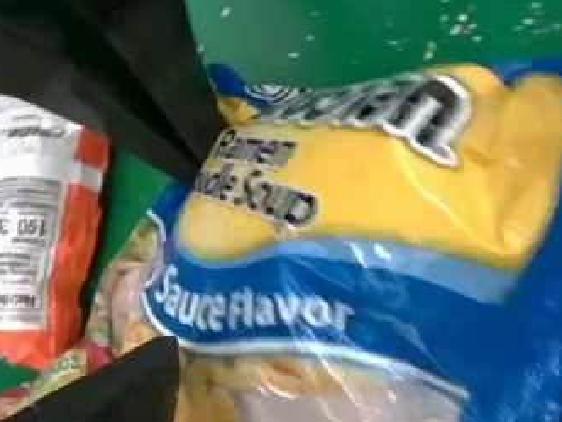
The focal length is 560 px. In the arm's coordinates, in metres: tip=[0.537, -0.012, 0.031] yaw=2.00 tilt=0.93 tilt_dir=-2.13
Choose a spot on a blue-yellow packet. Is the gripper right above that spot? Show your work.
Blue-yellow packet: at (373, 272)
Going straight down, the gripper lands at: (363, 370)
Gap right in the image ≈ 0.018 m
Gap up in the image ≈ 0.008 m
Image right, in the arm's axes = (cos(yaw), sin(yaw)) = (cos(2.00), sin(2.00)) = (-0.416, 0.909)
Image up, in the arm's axes = (-sin(yaw), cos(yaw)) = (-0.909, -0.416)
Move = gap right × image right + gap up × image up = 0.018 × (-0.416, 0.909) + 0.008 × (-0.909, -0.416) = (-0.015, 0.013) m
Target = tip + move = (0.537, -0.012) + (-0.015, 0.013) = (0.522, 0.001) m
Length of the move = √((-0.015)² + 0.013²) = 0.01985 m
Lined up (within 0.02 m)? 0.01985 < 0.02, so yes
